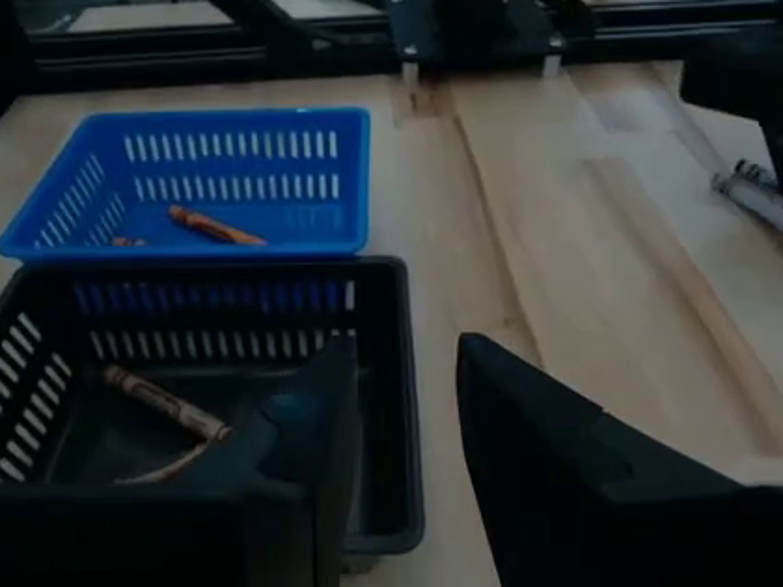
Does hugging the left side of the frame give less or more clearance from the black basket seen at (215, 327) than hugging the right side?
A. less B. more
A. less
In the unaltered camera image, is the grey crayon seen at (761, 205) to the right or left of the gripper?
A. left B. right
B. right
If the gripper moved left, as seen from its wrist camera, would that carry it toward the grey crayon?
A. yes B. no
B. no
